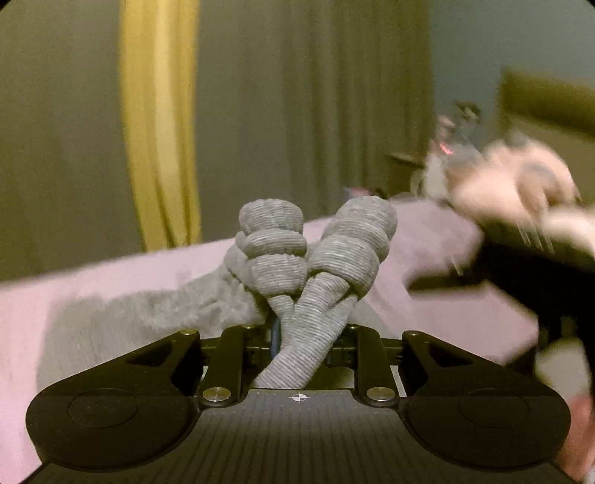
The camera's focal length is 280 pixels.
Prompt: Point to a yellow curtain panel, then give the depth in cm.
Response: (160, 123), 88.5 cm

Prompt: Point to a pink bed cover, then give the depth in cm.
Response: (112, 267), 40.4 cm

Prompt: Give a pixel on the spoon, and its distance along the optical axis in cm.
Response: I don't see a spoon.

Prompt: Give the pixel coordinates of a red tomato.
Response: I can't answer that: there isn't a red tomato in the photo.

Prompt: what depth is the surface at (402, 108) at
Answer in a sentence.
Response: The camera is 140.0 cm from the surface at (402, 108).

